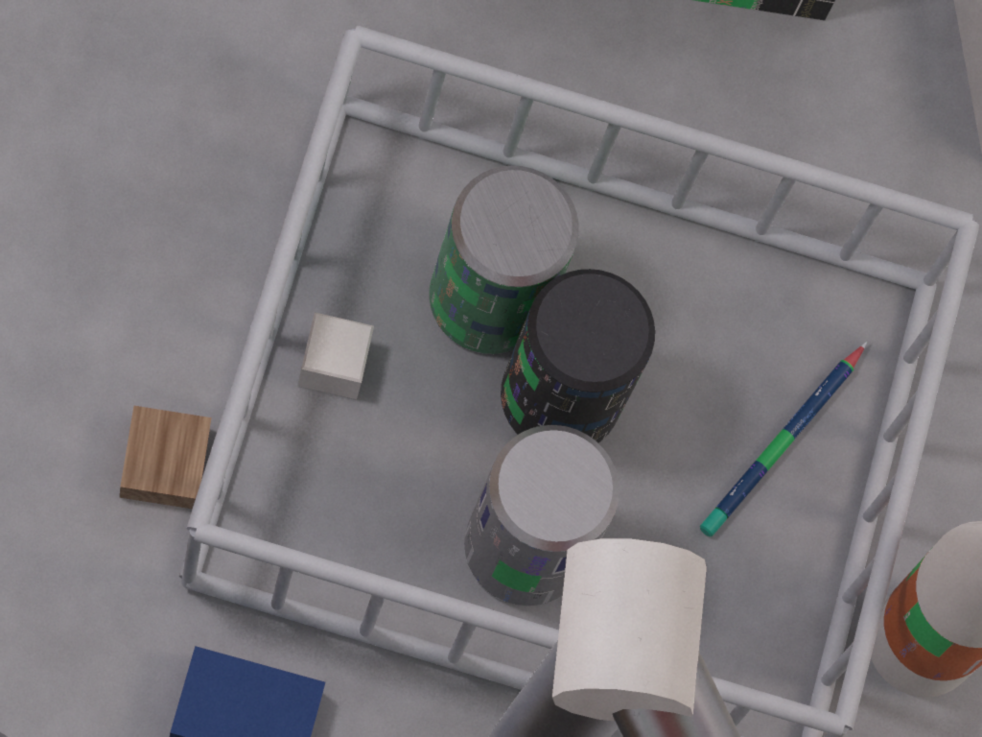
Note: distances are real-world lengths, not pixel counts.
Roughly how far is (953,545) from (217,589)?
386mm

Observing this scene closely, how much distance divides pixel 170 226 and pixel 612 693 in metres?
0.732

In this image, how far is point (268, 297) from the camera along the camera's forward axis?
1.887m

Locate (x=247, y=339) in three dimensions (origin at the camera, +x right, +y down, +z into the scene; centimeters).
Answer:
(-12.3, -1.5, 188.1)

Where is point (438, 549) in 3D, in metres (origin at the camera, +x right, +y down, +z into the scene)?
(-0.028, 0.096, 1.970)

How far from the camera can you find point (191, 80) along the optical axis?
2.034 meters

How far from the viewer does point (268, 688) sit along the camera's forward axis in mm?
1911

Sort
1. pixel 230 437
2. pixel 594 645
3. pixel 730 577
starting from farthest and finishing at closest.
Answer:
pixel 730 577 > pixel 230 437 > pixel 594 645

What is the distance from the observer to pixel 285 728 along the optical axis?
1906 millimetres

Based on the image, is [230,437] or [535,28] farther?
[535,28]

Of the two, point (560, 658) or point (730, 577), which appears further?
point (730, 577)

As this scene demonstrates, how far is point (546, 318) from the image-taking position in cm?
188.7

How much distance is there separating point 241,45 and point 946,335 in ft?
1.392

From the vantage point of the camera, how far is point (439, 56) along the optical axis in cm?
193.8

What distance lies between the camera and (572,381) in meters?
1.880

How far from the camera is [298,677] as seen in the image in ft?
6.283

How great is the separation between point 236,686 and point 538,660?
0.164 m
